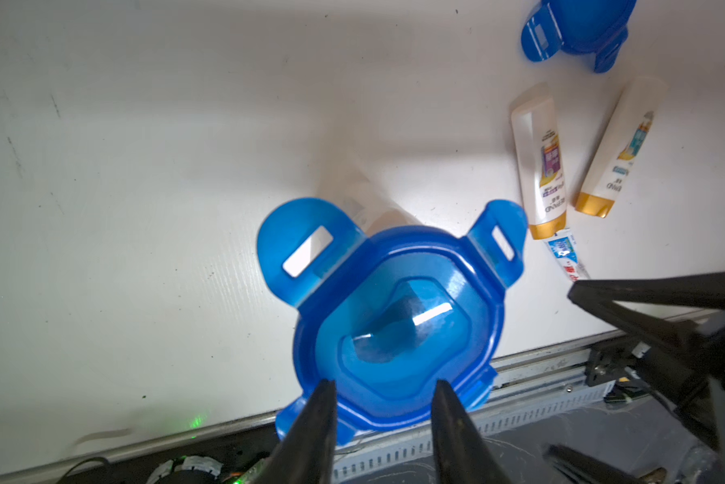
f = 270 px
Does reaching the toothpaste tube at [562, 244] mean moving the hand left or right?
Right
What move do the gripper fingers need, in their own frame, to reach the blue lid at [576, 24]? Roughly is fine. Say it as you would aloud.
Fifteen centimetres right, then thirteen centimetres up, then twenty centimetres forward
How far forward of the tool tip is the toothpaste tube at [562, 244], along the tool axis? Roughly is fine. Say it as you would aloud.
Nineteen centimetres
